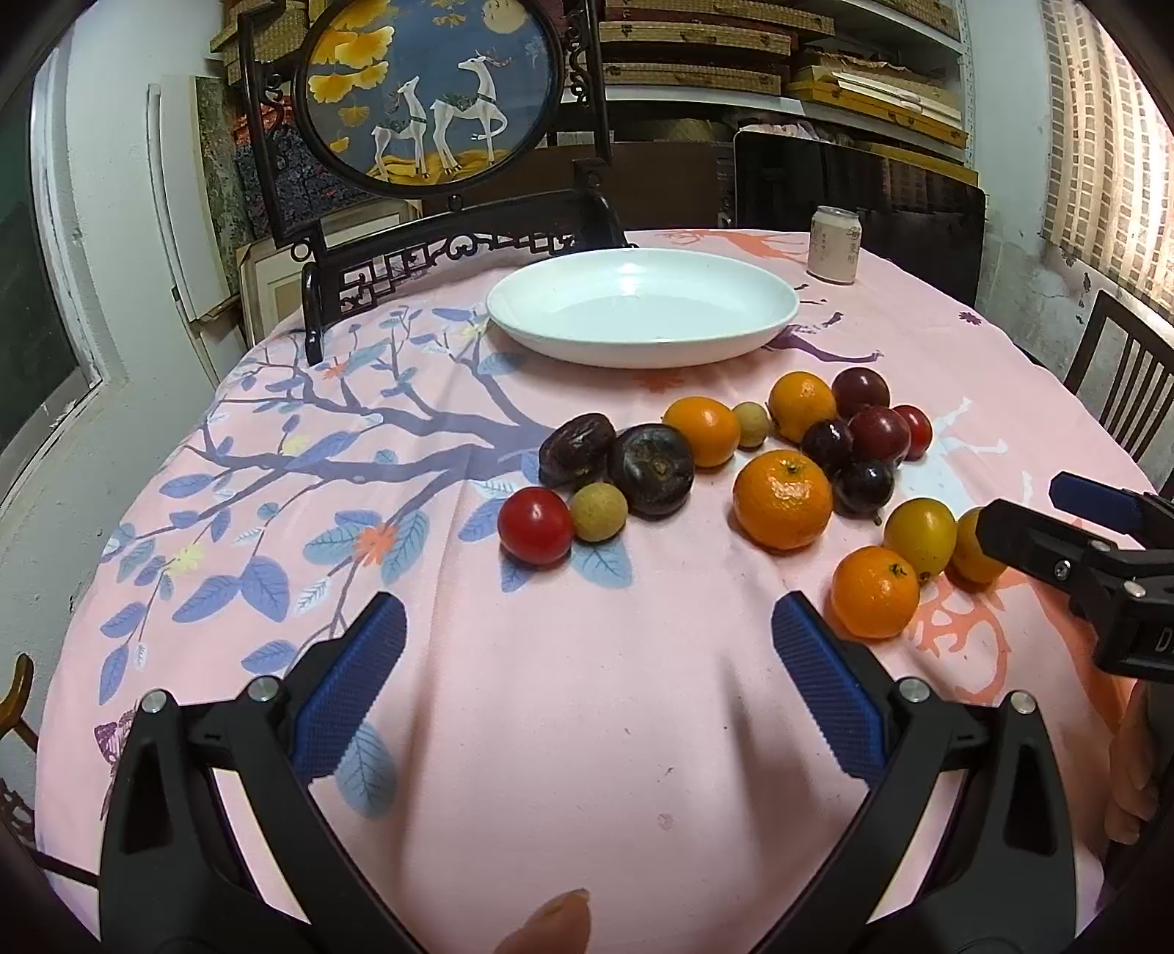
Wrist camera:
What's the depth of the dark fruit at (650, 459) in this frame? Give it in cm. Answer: ~20.1 cm
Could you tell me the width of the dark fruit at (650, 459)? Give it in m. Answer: ~0.040 m
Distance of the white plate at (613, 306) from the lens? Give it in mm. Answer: ~386 mm
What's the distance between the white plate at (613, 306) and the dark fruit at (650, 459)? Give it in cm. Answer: ~23.2 cm
